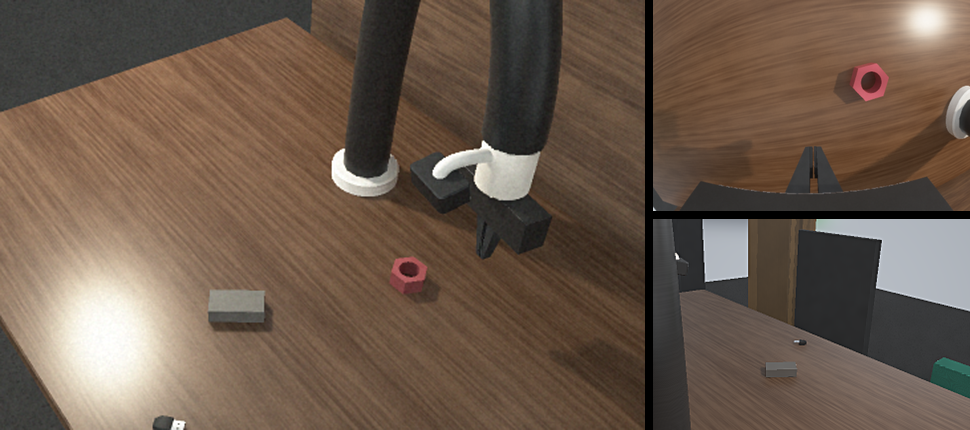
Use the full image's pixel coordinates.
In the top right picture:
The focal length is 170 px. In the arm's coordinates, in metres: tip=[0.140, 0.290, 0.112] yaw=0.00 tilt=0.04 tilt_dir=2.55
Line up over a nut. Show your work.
Nut: pixel (877, 84)
Going straight down, the gripper lands at: (814, 114)
Error right in the image: about 0.076 m
Error up in the image: about 0.040 m
Image right, in the arm's axes = (cos(yaw), sin(yaw)) = (cos(0.00), sin(0.00)) = (1.000, 0.000)
Image up, in the arm's axes = (-sin(yaw), cos(yaw)) = (0.000, 1.000)
Move = error right * image right + error up * image up = 0.076 * (1.000, 0.000) + 0.040 * (0.000, 1.000) = (0.076, 0.040) m
Goal = tip + move = (0.140, 0.290) + (0.076, 0.040) = (0.216, 0.330) m
Length of the move = sqrt(0.076^2 + 0.040^2) = 0.086 m
Lined up before the move (within 0.02 m)? 0.086 >= 0.02, so no
